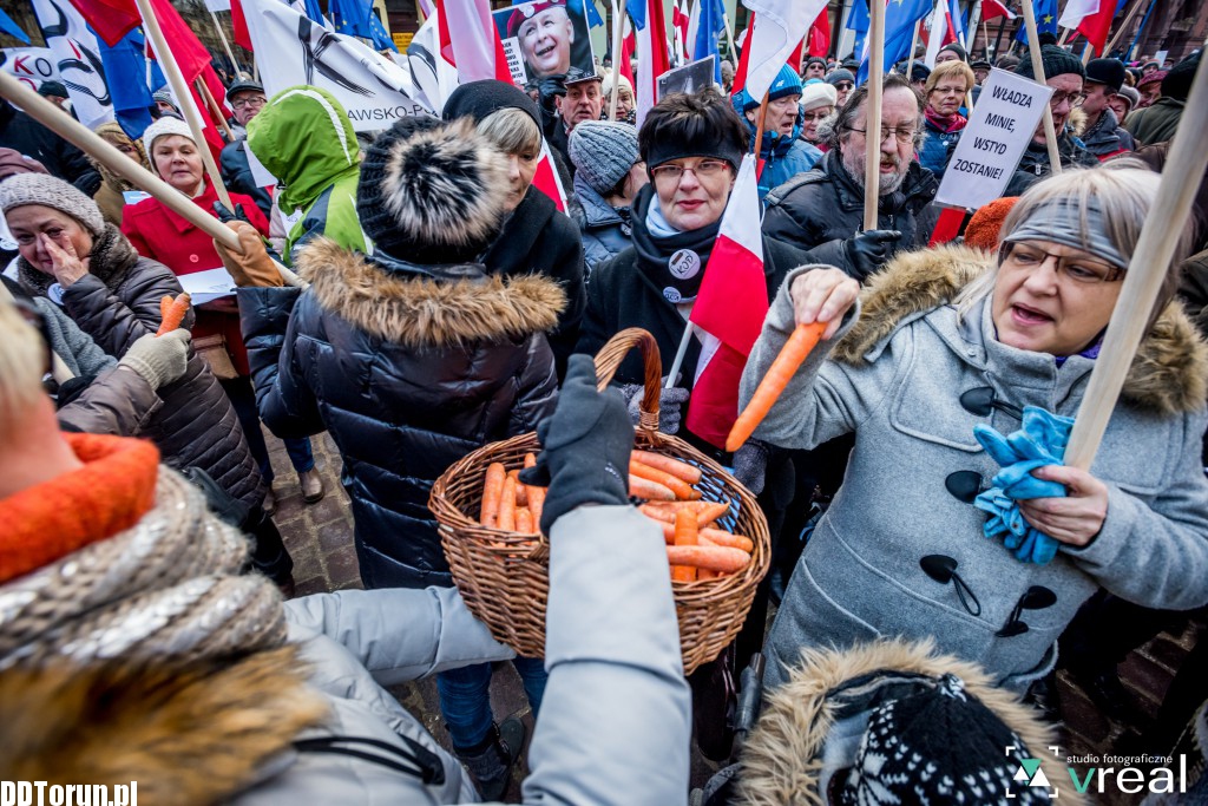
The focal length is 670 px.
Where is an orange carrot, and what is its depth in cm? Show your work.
Location: (774, 382)
Endpoints: (727, 450), (816, 321)
Apparent size = sqrt((816 - 727)**2 + (450 - 321)**2) = 157 px
Real size ~ 19.2 cm
Depth = focal length * real size / apparent size = 670 * 19.2 / 157 = 81.9 cm
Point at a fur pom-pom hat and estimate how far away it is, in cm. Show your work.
Location: (433, 192)
Endpoints: (356, 191), (506, 192)
Apparent size = sqrt((506 - 356)**2 + (192 - 191)**2) = 150 px
Real size ~ 21.4 cm
Depth = focal length * real size / apparent size = 670 * 21.4 / 150 = 95.6 cm
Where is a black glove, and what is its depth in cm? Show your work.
Location: (583, 446)
Endpoints: (549, 533), (591, 358)
Apparent size = sqrt((591 - 549)**2 + (533 - 358)**2) = 180 px
Real size ~ 19.1 cm
Depth = focal length * real size / apparent size = 670 * 19.1 / 180 = 71.1 cm
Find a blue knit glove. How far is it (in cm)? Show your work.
Location: (1022, 483)
Endpoints: (1016, 558), (1032, 406)
Apparent size = sqrt((1032 - 1016)**2 + (558 - 406)**2) = 153 px
Real size ~ 19.0 cm
Depth = focal length * real size / apparent size = 670 * 19.0 / 153 = 83.2 cm
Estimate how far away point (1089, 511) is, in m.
0.79
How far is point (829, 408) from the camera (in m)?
0.97
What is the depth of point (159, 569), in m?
0.47
